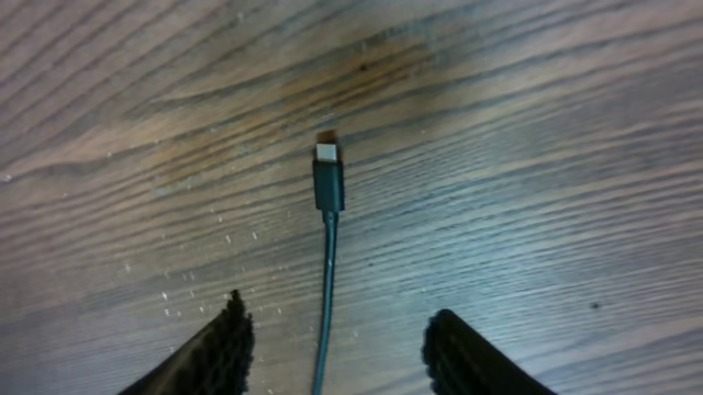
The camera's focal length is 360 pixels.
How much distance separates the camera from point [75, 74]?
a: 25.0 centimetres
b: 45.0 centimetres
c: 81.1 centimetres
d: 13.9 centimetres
d
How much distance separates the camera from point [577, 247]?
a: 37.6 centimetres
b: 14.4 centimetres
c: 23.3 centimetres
b
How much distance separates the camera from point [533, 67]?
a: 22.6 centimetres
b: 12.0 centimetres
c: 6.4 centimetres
b
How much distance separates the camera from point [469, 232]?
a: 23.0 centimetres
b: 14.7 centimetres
b
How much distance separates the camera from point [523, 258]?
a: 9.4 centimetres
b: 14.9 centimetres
b
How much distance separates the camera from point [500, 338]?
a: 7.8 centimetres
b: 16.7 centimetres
b
